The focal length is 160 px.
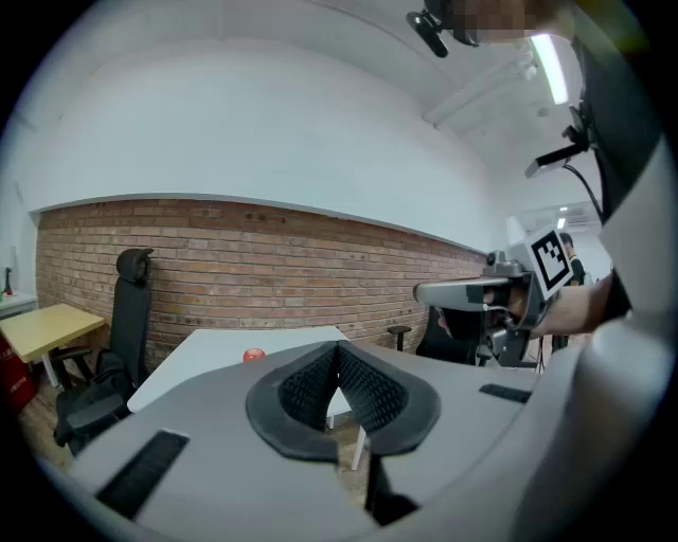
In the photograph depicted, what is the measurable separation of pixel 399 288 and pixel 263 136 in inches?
51.52

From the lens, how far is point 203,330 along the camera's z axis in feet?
2.138

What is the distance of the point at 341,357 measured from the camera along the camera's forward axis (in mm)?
100

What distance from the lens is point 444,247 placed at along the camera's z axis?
1.420 meters

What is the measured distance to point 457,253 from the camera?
5.025ft

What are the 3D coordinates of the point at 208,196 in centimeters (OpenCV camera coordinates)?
(-60.2, -33.8, 58.1)

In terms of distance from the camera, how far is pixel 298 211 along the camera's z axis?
0.857m

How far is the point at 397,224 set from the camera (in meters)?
0.987

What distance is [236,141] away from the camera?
580mm

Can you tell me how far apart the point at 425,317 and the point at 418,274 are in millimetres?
418

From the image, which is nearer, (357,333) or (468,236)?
(357,333)

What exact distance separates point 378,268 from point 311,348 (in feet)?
3.401

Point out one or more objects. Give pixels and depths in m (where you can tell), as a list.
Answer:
- tabletop (201,365): 0.407 m
- apple (253,357)

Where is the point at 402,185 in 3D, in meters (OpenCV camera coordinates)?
(0.439, -0.580, 0.994)

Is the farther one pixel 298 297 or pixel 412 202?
pixel 412 202

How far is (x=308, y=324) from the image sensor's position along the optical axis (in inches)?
35.59

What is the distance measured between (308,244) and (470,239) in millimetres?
1693

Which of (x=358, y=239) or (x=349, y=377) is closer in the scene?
(x=349, y=377)
